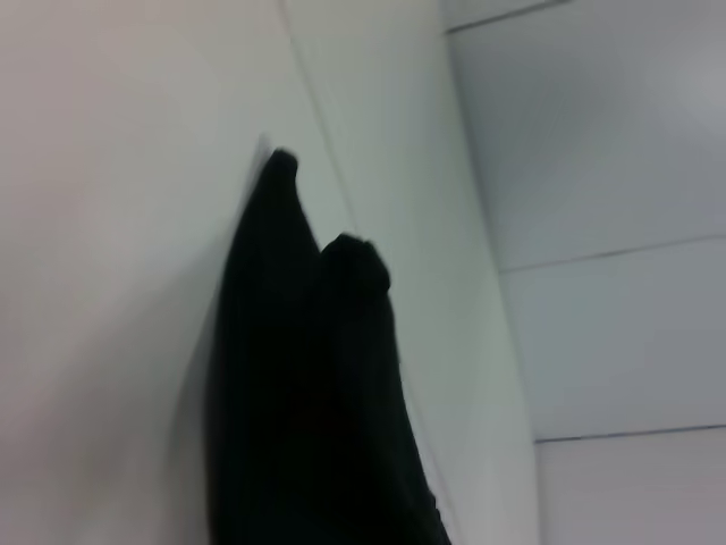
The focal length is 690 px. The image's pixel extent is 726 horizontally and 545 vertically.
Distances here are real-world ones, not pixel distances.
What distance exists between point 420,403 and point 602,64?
0.587 meters

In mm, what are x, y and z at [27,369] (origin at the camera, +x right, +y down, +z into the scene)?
(-71, 20, 151)

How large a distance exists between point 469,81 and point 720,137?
1.099ft

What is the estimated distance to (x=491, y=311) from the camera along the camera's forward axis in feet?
3.179

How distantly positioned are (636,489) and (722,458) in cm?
15.2

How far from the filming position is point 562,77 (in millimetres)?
894

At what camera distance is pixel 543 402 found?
125.7 cm

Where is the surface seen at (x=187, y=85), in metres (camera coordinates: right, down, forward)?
(-0.058, -0.066, 0.240)

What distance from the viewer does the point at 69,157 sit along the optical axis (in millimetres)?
175

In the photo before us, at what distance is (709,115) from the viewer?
0.894 m

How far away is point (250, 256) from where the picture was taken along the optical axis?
0.839 feet

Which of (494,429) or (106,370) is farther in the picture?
(494,429)

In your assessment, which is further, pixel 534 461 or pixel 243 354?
pixel 534 461

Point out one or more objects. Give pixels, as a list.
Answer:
- shirt [306, 396]

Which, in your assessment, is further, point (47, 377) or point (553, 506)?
point (553, 506)

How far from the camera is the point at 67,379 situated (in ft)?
0.532

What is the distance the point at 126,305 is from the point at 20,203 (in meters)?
0.041

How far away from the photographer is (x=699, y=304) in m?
1.071
